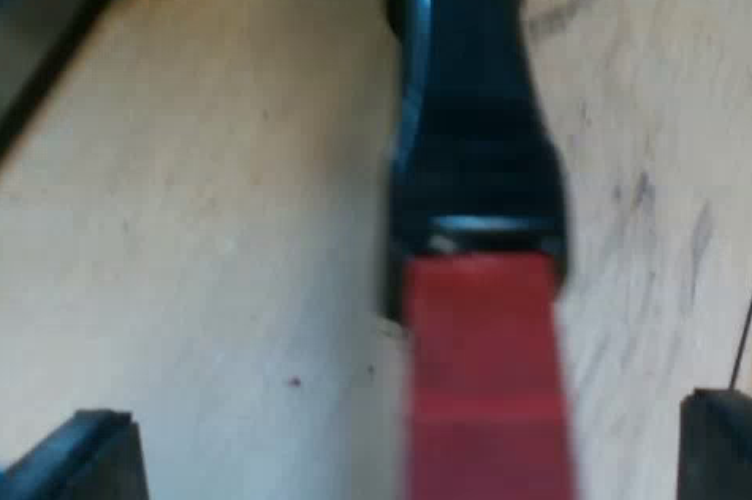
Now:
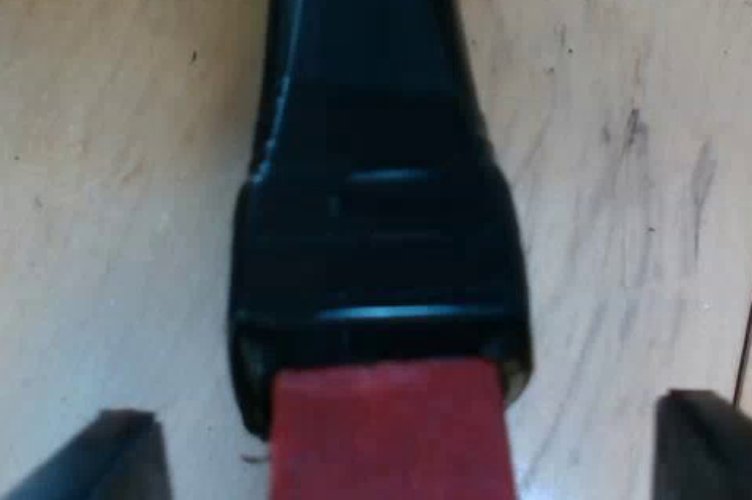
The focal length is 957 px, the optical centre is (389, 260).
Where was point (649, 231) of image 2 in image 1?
[652, 277]
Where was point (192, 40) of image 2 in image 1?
[264, 100]
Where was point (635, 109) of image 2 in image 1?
[644, 174]
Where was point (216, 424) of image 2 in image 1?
[262, 418]
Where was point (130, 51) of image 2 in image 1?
[212, 107]
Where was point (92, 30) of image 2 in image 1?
[182, 90]
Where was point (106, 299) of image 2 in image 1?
[177, 308]
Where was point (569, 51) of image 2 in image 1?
[588, 123]
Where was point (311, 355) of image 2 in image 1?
moved
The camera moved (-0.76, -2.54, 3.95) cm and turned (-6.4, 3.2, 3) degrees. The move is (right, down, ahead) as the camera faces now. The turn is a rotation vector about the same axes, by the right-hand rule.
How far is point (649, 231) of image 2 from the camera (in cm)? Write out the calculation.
Same point in image 1: (652, 277)
Lens distortion: small
With the camera's turn undone = (652, 277) rotated by (6.4, -3.2, -3) degrees = (594, 158)
Shift in y = 158 - 231 = -73 px
Pixels from centre = 158 - 260 = -102 px
Depth = (focal length * move down - pixels from centre * move ahead) / shift = (957 * (-2.54) - (-102) * 3.95) / (-73) = (-2430.78 - (-402.9)) / (-73) = -2027.88 / (-73) = 27.8 cm
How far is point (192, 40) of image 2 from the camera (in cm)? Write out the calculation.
Same point in image 1: (264, 100)
Lens distortion: small
With the camera's turn undone = (264, 100) rotated by (6.4, -3.2, -3) degrees = (194, -6)
Shift in y = -6 - 40 = -46 px
Pixels from centre = -6 - 260 = -266 px
Depth = (focal length * move down - pixels from centre * move ahead) / shift = (957 * (-2.54) - (-266) * 3.95) / (-46) = (-2430.78 - (-1050.7)) / (-46) = -1380.08 / (-46) = 30.0 cm
